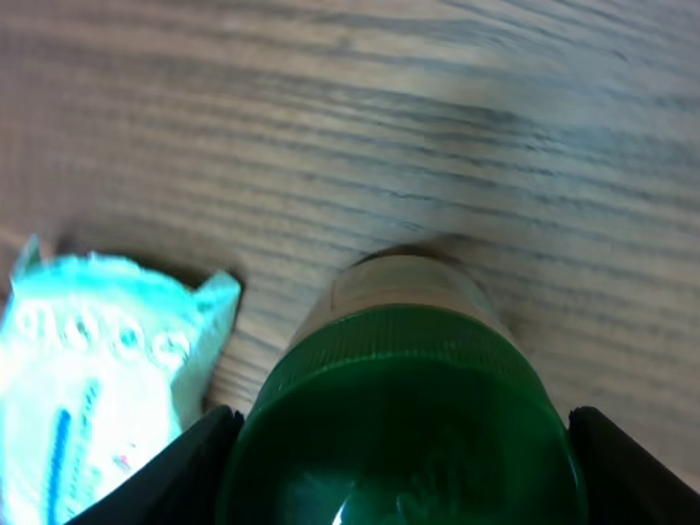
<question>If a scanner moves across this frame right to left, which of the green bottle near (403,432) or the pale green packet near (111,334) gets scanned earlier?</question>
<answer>the green bottle</answer>
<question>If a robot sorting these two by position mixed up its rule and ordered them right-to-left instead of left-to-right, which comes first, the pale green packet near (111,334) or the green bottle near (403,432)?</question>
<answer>the green bottle</answer>
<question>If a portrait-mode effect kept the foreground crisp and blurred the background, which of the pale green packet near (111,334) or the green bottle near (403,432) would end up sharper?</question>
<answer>the green bottle</answer>
